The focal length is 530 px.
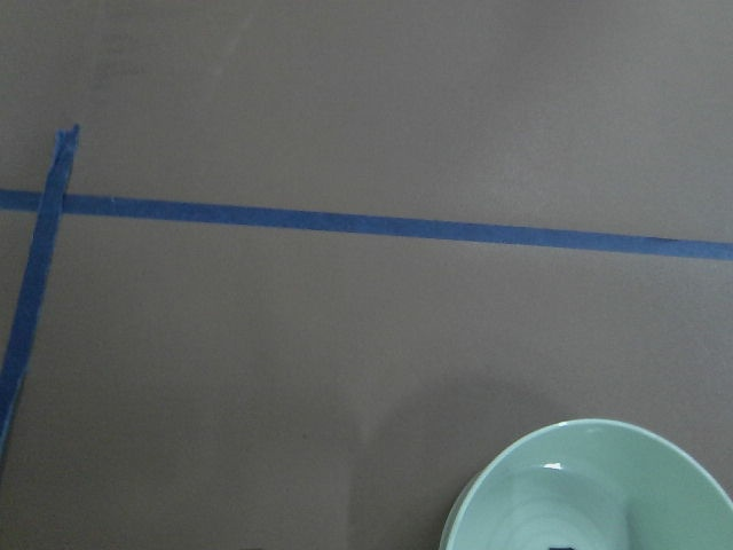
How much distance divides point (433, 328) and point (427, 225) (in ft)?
0.160

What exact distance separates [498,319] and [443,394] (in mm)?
43

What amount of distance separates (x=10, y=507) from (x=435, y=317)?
18.1cm

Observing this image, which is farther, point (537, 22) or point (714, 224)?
point (537, 22)

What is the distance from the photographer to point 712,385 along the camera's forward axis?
0.254 m

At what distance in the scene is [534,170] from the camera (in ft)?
0.865

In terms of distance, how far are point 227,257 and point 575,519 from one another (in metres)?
0.186

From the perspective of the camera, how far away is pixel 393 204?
0.249 m

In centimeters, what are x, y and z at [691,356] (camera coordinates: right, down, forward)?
(15.6, 3.8, 25.6)

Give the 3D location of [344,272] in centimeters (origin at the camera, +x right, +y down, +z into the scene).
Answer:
(-1.0, -0.3, 23.6)

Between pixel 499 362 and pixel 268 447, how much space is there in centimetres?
10.6

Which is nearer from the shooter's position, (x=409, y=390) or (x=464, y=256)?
(x=409, y=390)

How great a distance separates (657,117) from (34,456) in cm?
33.0

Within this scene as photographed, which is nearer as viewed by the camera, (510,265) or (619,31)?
(510,265)

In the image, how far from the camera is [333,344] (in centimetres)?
22.6

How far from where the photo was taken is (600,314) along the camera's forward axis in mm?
252

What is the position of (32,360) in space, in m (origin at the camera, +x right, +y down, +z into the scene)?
(-0.133, 0.033, 0.211)

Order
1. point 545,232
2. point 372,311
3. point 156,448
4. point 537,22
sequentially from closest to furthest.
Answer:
1. point 156,448
2. point 372,311
3. point 545,232
4. point 537,22

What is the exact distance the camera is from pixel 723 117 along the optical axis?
28.9 centimetres

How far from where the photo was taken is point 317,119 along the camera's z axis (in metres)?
0.256

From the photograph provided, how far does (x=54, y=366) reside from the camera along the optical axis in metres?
0.211

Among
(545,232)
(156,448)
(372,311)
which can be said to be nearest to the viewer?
(156,448)

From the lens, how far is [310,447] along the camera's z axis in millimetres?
215
